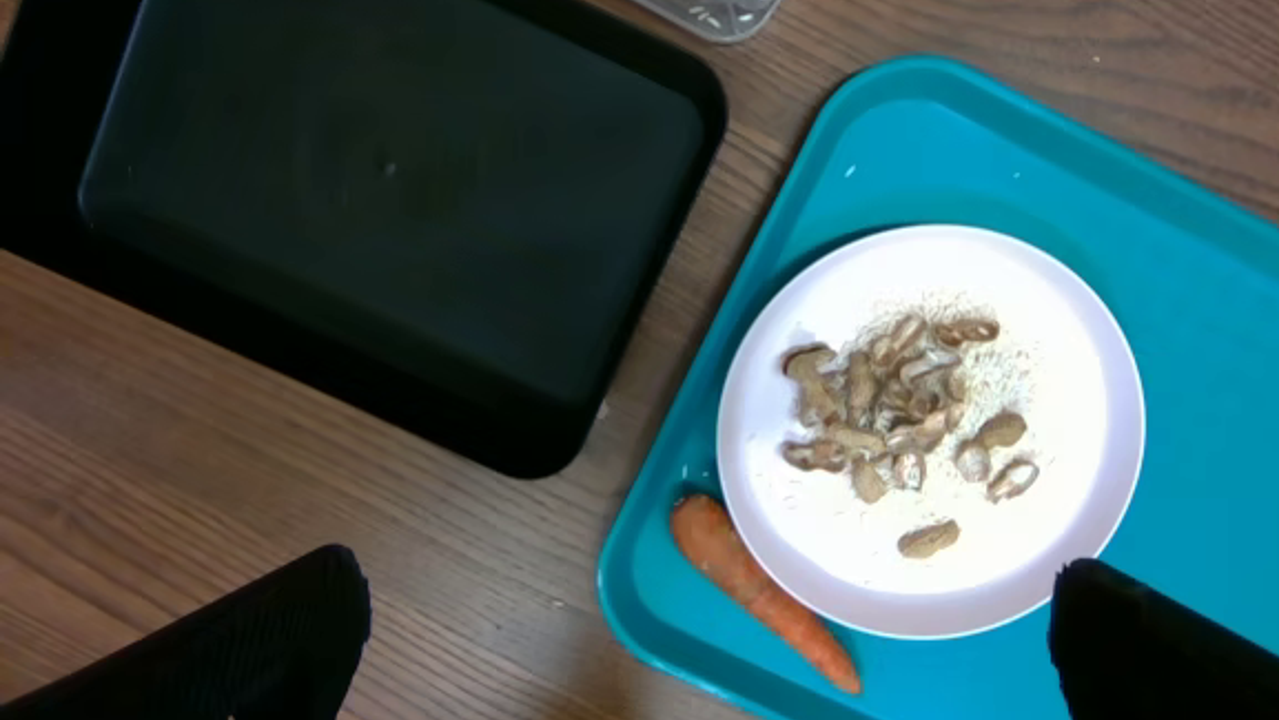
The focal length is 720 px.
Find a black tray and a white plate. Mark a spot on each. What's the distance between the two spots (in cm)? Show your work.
Black tray: pixel (105, 162), depth ≈ 32.3 cm
White plate: pixel (923, 266), depth ≈ 31.4 cm
Offset in the image plane ≈ 37.0 cm
Depth offset = 32.3 - 31.4 = 0.9 cm
Total distance = √(offset in the image plane² + depth offset²) = √(37.0² + 0.9²) = 37.0 cm
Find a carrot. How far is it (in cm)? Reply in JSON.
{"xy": [705, 539], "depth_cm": 31.2}
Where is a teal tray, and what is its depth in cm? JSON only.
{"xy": [1273, 337], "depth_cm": 32.5}
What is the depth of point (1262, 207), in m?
0.320
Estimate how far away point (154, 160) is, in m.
0.322
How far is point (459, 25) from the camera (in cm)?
31.1
